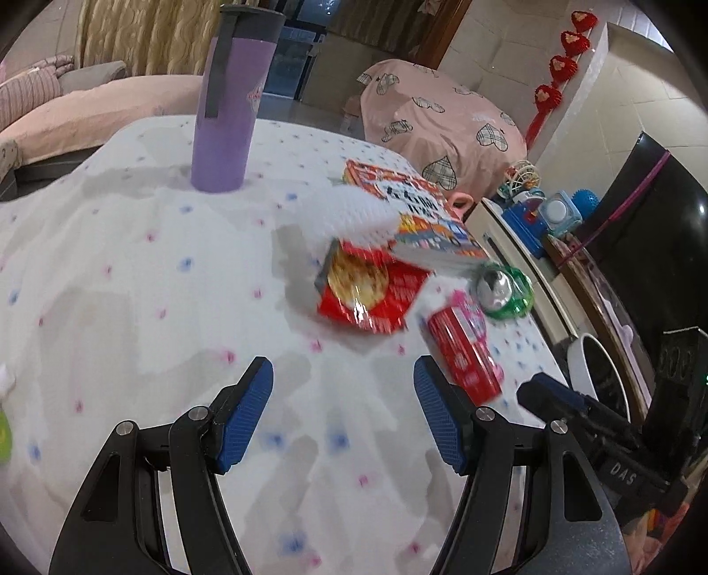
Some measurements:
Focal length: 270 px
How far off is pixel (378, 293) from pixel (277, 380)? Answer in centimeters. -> Approx. 9.1 centimeters.
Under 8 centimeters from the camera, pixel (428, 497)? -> No.
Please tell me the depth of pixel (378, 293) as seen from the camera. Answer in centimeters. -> Approx. 19.4 centimeters.
